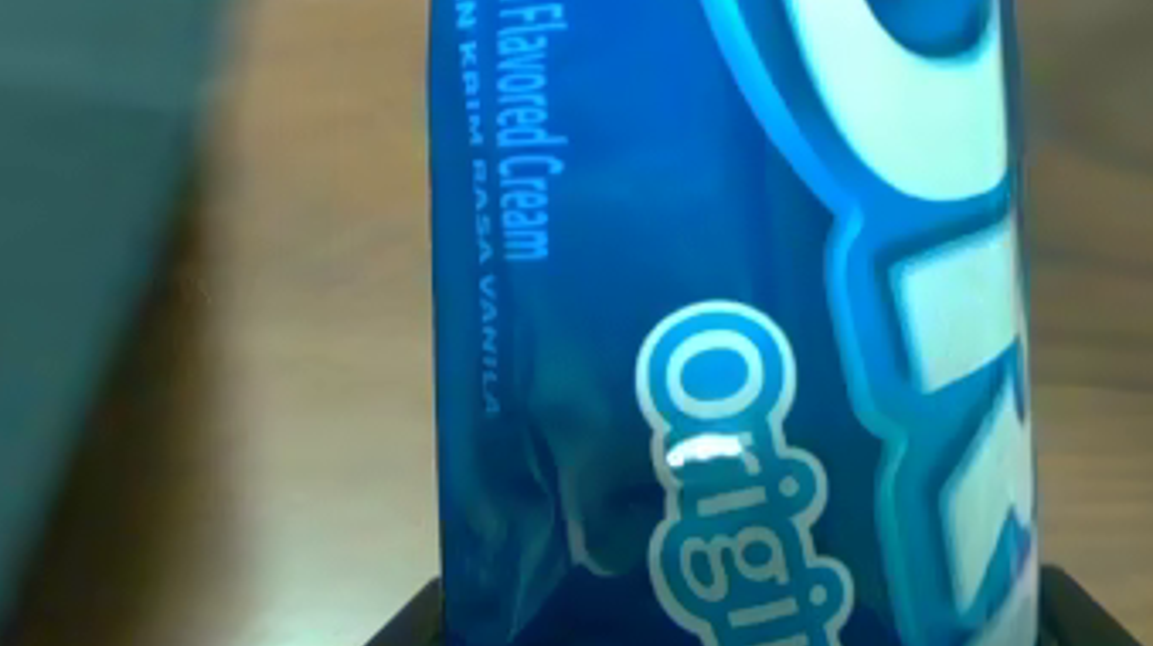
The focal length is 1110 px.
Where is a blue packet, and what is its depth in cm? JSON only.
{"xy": [743, 555], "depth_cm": 6.3}
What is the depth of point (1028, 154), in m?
0.266
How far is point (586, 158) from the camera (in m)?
0.065
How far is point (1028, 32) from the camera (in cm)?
26.8
